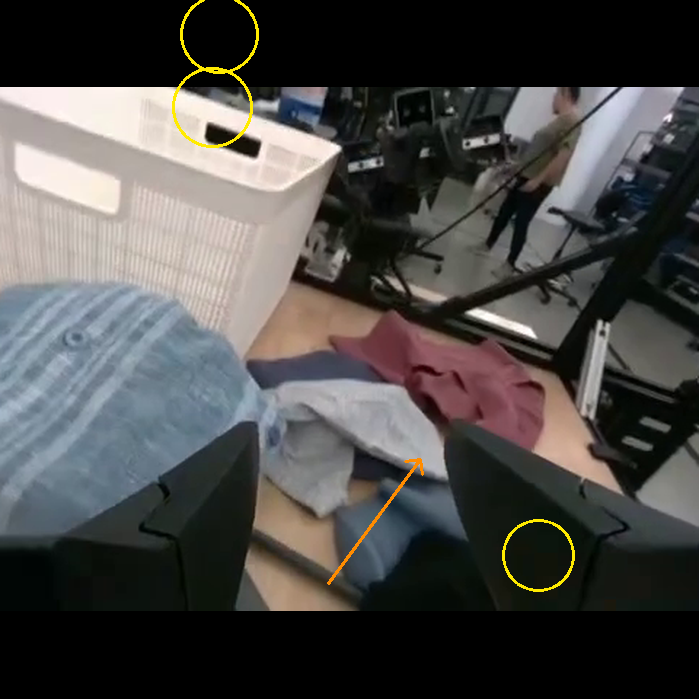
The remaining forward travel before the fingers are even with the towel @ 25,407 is 12.3 cm.
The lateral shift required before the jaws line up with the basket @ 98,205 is 16.1 cm to the left.
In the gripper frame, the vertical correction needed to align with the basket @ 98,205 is 4.0 cm up.
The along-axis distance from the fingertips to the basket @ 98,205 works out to 25.9 cm.
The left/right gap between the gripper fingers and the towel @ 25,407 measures 15.6 cm to the left.
